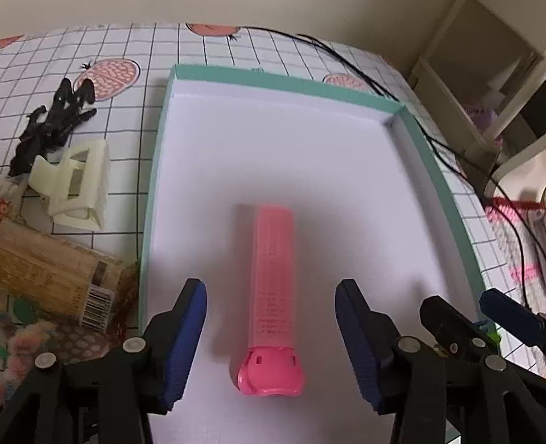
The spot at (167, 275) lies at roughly 16.7 cm from the camera.
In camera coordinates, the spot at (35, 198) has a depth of 16.3 cm.
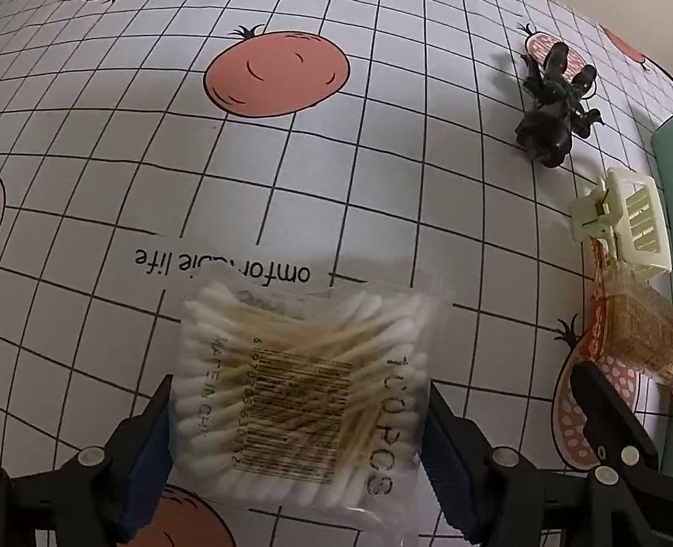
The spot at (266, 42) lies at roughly 16.7 cm from the camera.
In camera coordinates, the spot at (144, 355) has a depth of 11.8 cm.
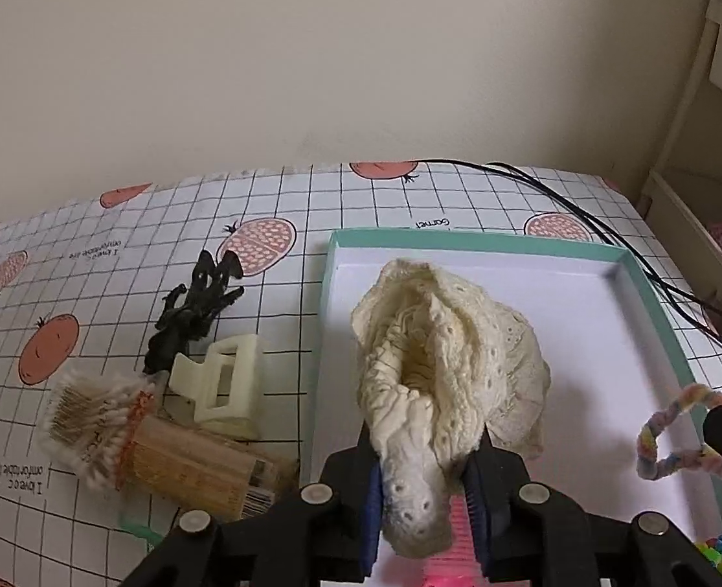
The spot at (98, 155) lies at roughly 39.5 cm from the camera.
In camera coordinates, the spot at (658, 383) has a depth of 20.7 cm.
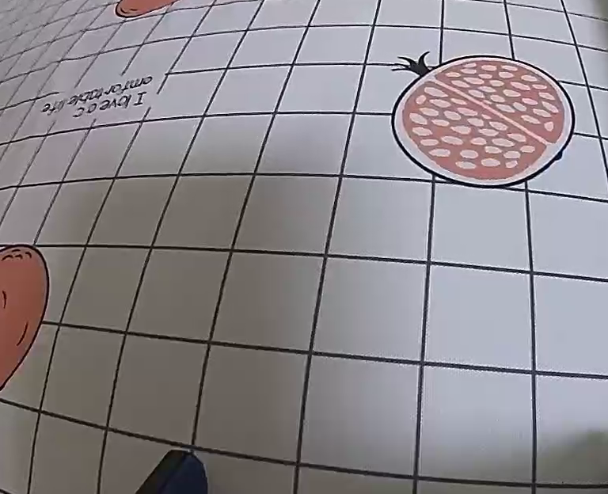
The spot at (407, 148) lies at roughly 15.5 cm from the camera.
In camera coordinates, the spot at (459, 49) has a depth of 17.9 cm.
